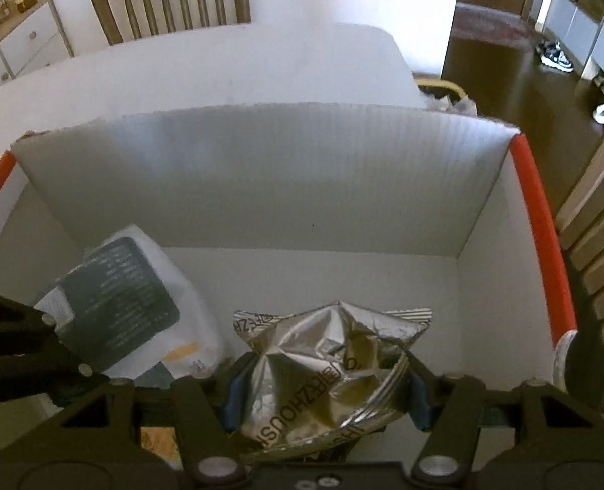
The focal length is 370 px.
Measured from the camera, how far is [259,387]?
4.40 inches

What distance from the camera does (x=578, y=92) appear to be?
1.622 meters

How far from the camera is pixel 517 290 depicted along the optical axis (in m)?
0.134

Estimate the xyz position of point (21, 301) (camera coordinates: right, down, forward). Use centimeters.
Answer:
(-17.3, 3.0, 18.0)

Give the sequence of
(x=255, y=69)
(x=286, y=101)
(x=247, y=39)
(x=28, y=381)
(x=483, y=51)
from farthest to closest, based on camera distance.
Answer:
(x=483, y=51), (x=247, y=39), (x=255, y=69), (x=286, y=101), (x=28, y=381)

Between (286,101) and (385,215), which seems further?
(286,101)

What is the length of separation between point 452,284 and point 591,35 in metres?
2.450

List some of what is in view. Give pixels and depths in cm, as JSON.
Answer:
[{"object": "dark wood floor", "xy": [504, 70], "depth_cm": 170.2}, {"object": "box", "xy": [288, 170], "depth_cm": 18.2}, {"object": "white table", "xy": [188, 75], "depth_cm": 37.6}, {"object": "crumpled silver foil packet", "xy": [328, 371], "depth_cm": 11.1}]

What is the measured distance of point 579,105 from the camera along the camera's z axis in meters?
1.553

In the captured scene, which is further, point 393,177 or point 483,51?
point 483,51

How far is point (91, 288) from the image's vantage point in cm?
16.9

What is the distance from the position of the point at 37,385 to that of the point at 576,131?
2.059m

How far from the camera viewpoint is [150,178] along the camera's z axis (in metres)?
0.191

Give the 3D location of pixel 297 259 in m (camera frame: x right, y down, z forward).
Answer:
(-0.003, 0.009, 0.234)

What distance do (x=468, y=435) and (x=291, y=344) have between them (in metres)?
0.068

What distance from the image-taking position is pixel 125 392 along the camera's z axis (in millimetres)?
81

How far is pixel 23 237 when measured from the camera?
18.4 centimetres

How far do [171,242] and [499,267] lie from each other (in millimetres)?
198
